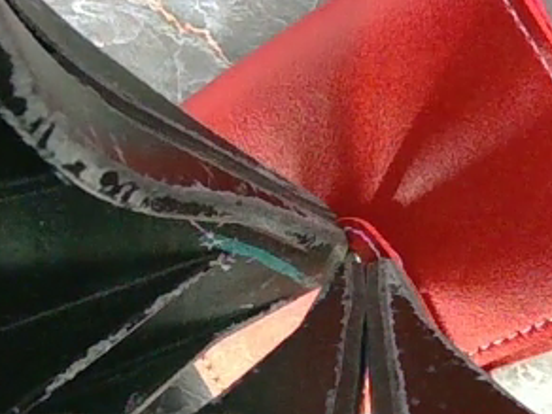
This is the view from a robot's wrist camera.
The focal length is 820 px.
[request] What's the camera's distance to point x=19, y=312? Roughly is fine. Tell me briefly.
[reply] Seen from the camera, point x=19, y=312 lies at a depth of 11 cm.
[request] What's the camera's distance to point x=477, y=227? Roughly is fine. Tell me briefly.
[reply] Seen from the camera, point x=477, y=227 lies at a depth of 14 cm.
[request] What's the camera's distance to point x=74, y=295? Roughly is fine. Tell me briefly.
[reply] Seen from the camera, point x=74, y=295 lies at a depth of 11 cm.
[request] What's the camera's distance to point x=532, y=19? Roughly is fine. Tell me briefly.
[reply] Seen from the camera, point x=532, y=19 lies at a depth of 13 cm.
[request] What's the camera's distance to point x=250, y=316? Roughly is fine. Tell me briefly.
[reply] Seen from the camera, point x=250, y=316 lies at a depth of 14 cm.
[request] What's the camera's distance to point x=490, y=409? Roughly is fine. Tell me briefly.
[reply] Seen from the camera, point x=490, y=409 lies at a depth of 8 cm.
